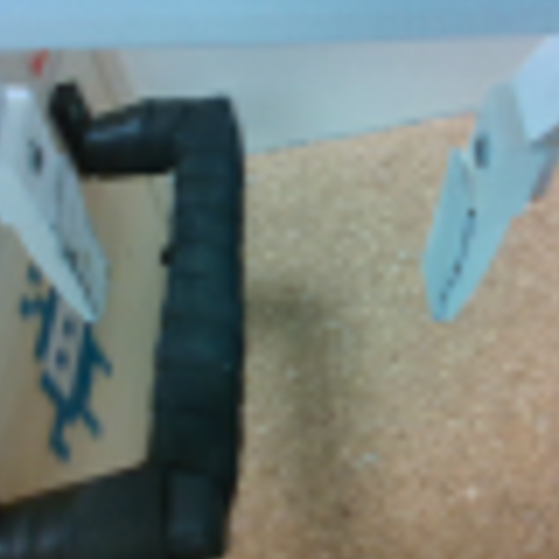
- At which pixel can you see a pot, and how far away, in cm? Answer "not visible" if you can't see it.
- not visible
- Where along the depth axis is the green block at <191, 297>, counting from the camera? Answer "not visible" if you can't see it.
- not visible
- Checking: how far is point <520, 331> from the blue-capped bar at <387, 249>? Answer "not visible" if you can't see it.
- not visible
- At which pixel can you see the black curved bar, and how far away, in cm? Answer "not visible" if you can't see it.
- <199, 303>, 25.2 centimetres
